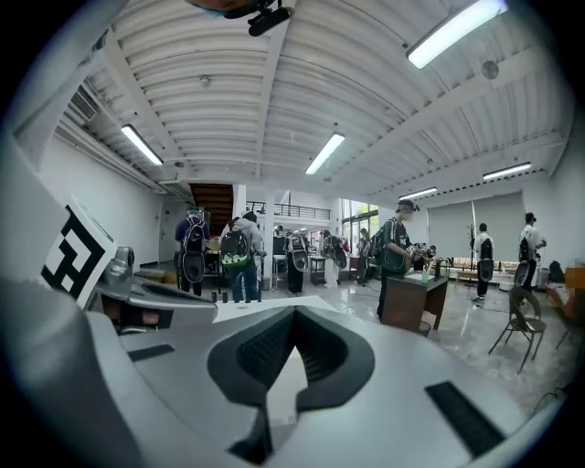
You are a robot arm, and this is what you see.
* **viewer distance to the point at (x=411, y=304) (cm):** 101
* **measured depth of the point at (x=202, y=201) (cm):** 368
* **viewer distance to the point at (x=390, y=294) (cm):** 125
* **d(the point at (x=411, y=304), the point at (x=366, y=248)) (cm):** 268
* **camera depth of the point at (x=281, y=257) (cm):** 333
